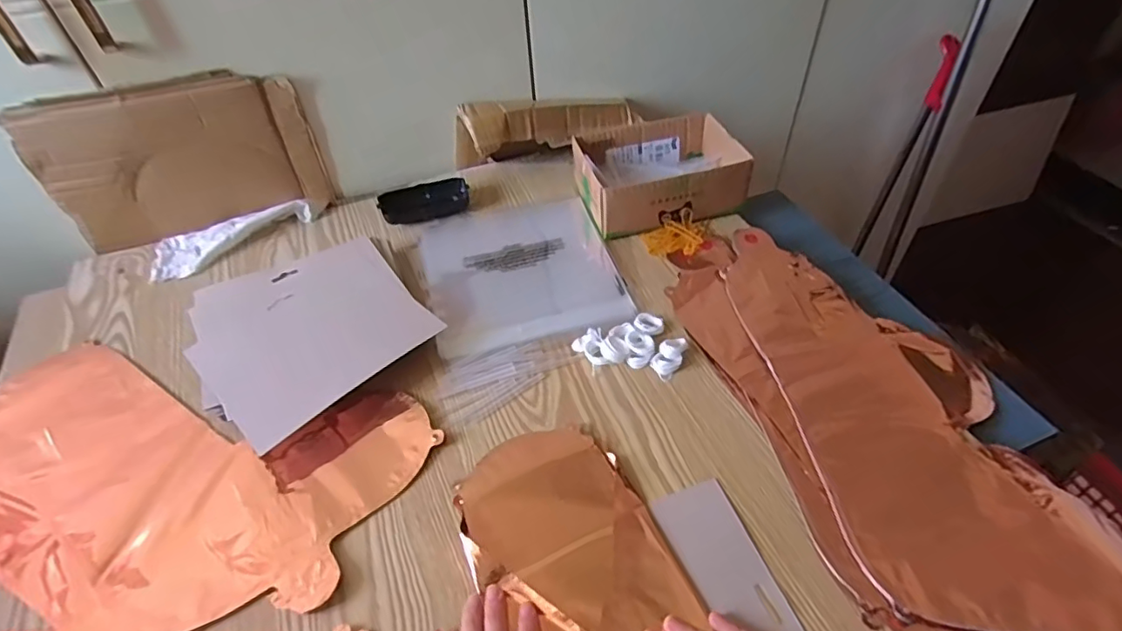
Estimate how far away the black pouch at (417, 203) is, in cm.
71.1
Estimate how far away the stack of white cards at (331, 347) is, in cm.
57.4
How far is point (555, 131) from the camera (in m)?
0.73
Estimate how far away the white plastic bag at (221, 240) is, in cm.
69.0
